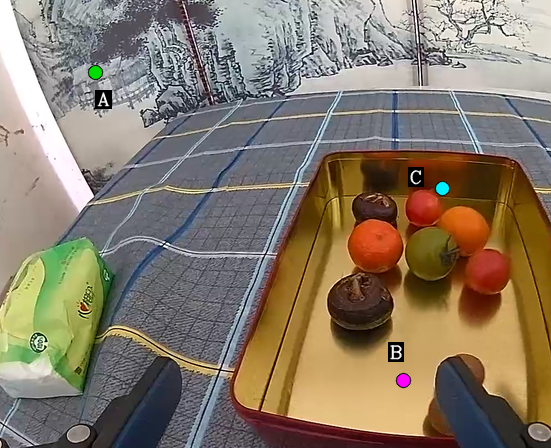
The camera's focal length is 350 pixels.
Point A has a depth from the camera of 76.3 centimetres.
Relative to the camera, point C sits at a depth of 28.9 centimetres.
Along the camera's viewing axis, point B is 17.3 centimetres out.
